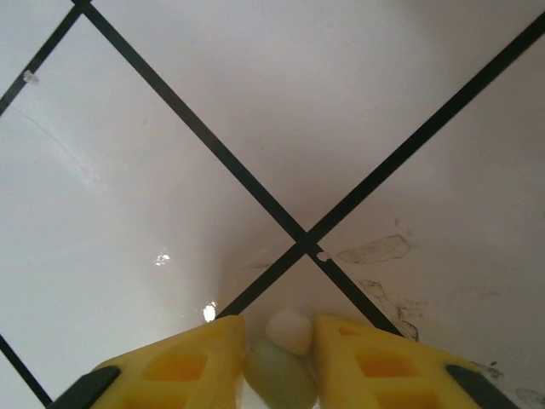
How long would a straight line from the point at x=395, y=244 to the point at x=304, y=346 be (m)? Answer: 0.037 meters
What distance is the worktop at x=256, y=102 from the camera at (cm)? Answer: 9.4 centimeters
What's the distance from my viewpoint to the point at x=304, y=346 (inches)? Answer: 3.6 inches
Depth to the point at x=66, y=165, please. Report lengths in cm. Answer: 10.6 centimeters
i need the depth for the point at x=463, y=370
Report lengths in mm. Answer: 61 millimeters
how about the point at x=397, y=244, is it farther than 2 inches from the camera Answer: Yes
